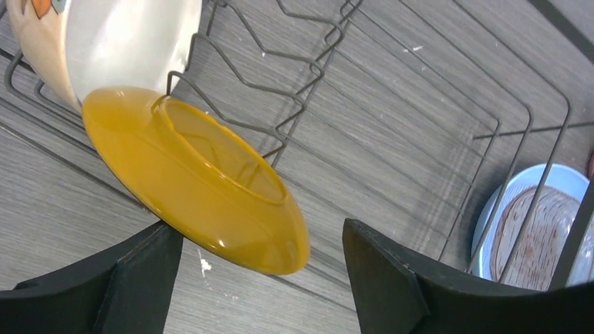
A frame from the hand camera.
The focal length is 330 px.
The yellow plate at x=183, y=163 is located 4.3 cm from the end effector's fingertips.
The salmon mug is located 13.7 cm from the end effector's fingertips.
